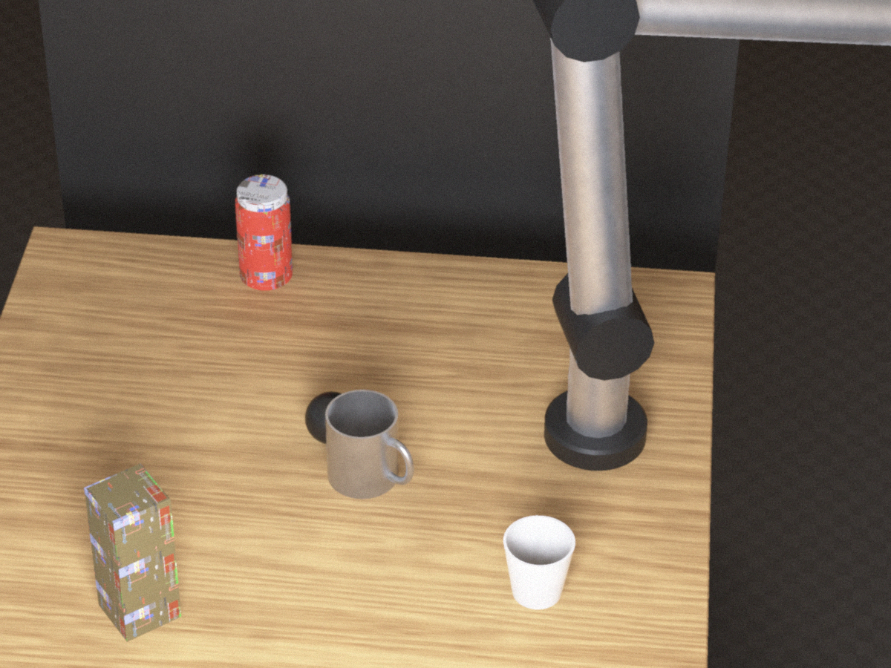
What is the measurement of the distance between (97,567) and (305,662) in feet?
0.860

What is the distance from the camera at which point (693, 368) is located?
313.5 centimetres

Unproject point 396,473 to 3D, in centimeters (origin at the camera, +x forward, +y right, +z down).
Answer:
(295.8, -6.1, 17.1)

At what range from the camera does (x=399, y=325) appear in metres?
3.196

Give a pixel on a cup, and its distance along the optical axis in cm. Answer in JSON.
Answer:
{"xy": [538, 560], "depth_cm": 283.8}

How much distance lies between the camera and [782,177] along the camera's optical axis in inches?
178.03

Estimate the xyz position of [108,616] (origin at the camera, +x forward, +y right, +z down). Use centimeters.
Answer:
(278.9, -39.1, 32.8)

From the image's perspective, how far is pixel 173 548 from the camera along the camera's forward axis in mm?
2719

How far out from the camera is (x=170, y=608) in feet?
9.102

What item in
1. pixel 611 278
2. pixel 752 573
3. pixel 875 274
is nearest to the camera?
pixel 611 278

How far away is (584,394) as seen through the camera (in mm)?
2942

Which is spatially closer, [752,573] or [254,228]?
[254,228]

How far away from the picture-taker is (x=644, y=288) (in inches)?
128.32

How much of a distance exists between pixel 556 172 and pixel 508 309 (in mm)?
300

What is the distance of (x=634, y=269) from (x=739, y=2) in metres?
0.736

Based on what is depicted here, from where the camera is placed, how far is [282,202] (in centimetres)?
316.7

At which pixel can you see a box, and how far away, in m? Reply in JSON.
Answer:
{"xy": [133, 551], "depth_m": 2.683}

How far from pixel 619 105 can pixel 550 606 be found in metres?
0.594

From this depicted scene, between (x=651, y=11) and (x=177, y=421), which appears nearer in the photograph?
(x=651, y=11)
